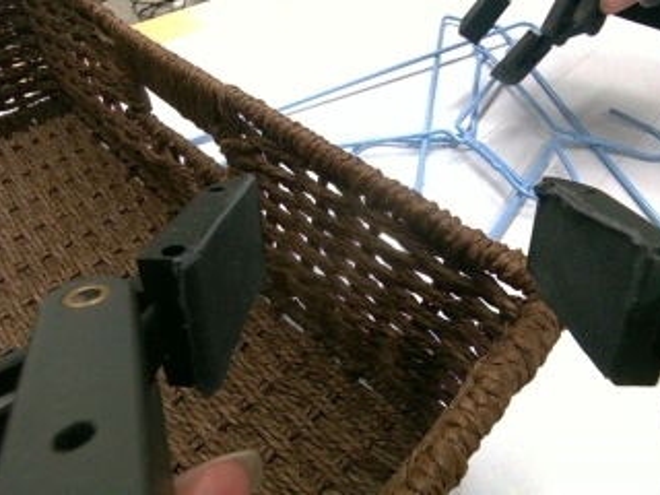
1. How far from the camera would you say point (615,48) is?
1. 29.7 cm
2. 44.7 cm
2
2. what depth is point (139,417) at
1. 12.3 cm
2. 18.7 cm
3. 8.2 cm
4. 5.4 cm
4
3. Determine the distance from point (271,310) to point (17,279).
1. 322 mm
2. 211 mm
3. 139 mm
3
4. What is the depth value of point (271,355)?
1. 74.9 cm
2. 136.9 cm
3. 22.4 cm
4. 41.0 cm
3
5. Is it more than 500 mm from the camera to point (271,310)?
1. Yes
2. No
2
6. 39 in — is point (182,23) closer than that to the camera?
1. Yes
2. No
1
